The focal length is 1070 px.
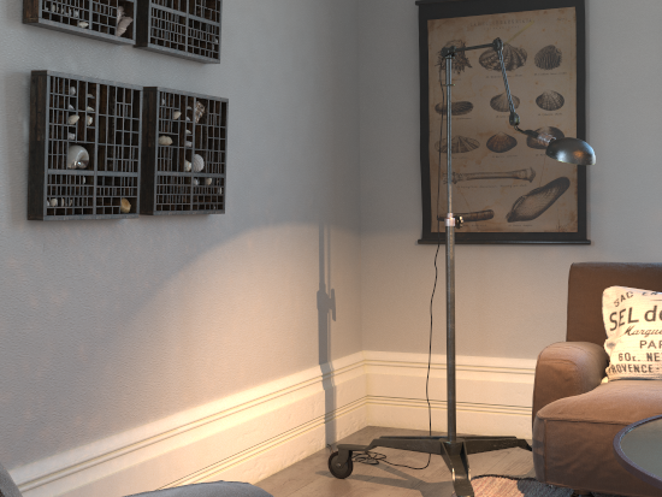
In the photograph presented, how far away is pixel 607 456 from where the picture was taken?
3417 millimetres

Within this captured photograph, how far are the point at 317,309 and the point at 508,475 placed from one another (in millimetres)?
1145

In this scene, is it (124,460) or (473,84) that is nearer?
(124,460)

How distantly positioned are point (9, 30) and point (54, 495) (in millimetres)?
1299

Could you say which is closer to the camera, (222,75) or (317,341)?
(222,75)

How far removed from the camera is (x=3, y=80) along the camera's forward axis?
2829 mm

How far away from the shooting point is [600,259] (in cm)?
472

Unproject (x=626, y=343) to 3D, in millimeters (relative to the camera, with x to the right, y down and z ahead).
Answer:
(1054, 339, 3865)

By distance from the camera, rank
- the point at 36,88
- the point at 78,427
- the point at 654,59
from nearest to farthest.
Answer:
the point at 36,88 < the point at 78,427 < the point at 654,59

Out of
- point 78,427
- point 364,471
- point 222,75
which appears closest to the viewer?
point 78,427

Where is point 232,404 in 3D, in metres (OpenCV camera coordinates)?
(-0.36, 0.58, 3.96)

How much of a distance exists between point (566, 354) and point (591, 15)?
5.69 feet

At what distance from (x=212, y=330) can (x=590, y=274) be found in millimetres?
1469

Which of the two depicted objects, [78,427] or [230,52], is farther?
[230,52]

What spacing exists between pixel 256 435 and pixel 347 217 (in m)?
1.31

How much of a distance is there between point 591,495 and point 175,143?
5.92 ft

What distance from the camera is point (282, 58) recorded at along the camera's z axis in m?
4.37

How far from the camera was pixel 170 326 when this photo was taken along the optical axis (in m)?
3.61

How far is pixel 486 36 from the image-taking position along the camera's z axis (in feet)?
15.9

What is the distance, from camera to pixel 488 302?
493 centimetres

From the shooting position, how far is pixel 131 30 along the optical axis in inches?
129

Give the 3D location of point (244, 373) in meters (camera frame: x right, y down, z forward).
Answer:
(-0.33, 0.48, 4.10)

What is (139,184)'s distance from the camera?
332cm
